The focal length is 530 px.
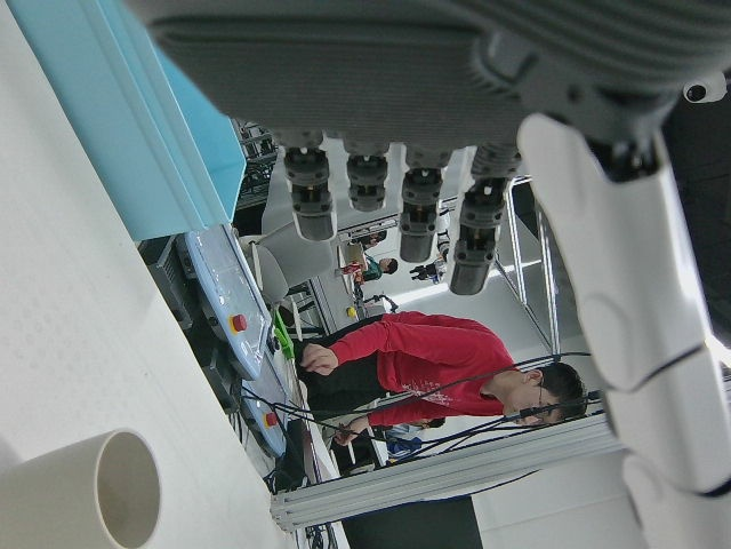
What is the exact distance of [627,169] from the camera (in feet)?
0.24

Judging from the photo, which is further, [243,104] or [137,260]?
[137,260]

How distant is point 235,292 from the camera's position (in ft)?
3.15

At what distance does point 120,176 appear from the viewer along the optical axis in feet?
2.08

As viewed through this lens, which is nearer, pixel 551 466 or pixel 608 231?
pixel 608 231

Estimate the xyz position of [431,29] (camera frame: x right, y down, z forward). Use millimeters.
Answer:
(9, -33, 71)

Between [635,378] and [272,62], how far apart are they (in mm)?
75

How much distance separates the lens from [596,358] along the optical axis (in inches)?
3.55

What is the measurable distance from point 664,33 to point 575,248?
0.03 metres

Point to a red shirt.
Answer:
[423, 355]

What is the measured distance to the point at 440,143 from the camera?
95 mm

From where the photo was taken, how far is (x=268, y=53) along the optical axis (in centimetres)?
7.7

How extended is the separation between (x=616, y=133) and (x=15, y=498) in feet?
1.23

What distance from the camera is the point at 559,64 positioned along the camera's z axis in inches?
2.51

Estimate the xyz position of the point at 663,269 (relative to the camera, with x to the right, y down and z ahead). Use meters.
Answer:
(0.043, 0.000, 0.077)

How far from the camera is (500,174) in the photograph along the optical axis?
0.18 m

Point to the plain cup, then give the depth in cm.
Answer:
(79,499), 30.5 cm

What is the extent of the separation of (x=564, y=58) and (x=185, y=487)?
0.68 meters

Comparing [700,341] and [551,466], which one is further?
[551,466]
